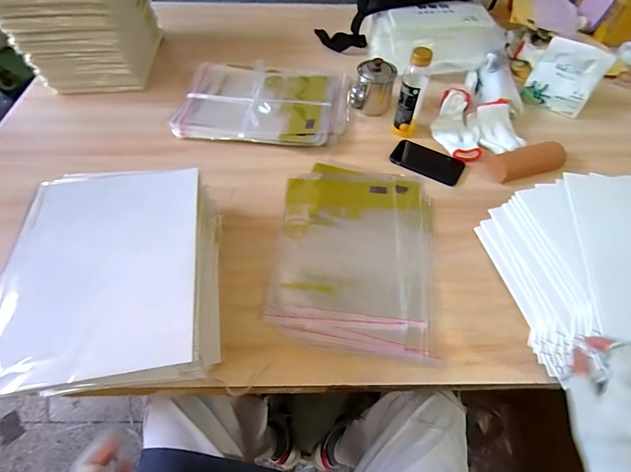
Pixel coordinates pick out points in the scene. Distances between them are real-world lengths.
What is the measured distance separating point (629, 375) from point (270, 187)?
1.952 feet

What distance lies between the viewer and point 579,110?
77.6 cm

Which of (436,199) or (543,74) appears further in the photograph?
(543,74)

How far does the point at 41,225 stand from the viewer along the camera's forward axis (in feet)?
1.443

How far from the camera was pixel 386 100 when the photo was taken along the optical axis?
80.5 cm

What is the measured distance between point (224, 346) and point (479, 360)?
38.5 cm

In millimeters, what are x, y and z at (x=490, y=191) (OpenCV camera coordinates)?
(351, -89, 666)

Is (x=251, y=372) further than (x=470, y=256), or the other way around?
(x=470, y=256)

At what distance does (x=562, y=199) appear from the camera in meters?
0.514

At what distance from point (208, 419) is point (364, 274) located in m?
0.373

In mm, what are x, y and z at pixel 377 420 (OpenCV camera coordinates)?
(119, 354, 622)

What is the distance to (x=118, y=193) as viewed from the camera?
18.95 inches

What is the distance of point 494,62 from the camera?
0.810 meters

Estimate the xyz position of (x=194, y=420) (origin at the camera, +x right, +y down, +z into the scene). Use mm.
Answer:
(-212, 325, 582)

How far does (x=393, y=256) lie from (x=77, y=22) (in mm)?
779

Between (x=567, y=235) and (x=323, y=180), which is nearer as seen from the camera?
(x=567, y=235)

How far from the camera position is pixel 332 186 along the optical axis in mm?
684

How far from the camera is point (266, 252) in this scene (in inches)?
23.20

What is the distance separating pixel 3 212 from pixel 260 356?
22.16 inches

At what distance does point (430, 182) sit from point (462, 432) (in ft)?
1.539

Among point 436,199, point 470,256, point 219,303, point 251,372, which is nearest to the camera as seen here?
point 251,372

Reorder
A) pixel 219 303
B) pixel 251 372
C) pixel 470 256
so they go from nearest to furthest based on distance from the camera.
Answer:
pixel 251 372, pixel 219 303, pixel 470 256

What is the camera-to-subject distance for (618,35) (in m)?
0.925
